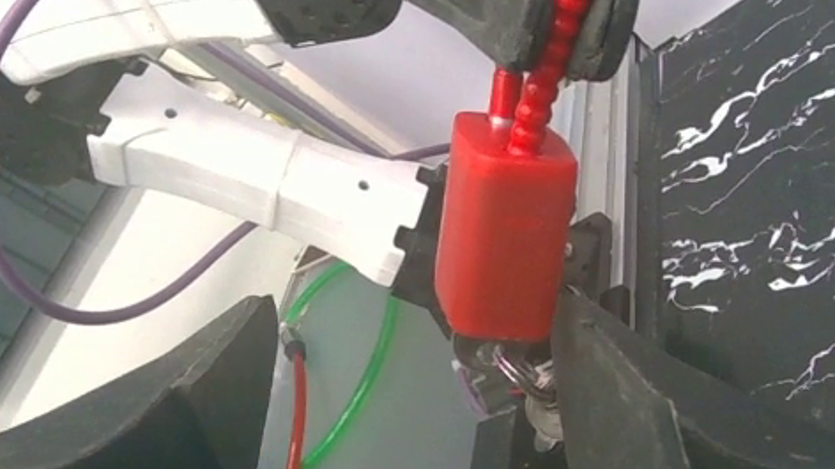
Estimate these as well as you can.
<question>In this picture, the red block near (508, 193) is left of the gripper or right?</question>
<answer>Should be right.</answer>
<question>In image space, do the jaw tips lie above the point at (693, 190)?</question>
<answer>No.</answer>
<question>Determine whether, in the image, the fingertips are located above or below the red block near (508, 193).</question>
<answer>In the image, the fingertips are below the red block near (508, 193).</answer>
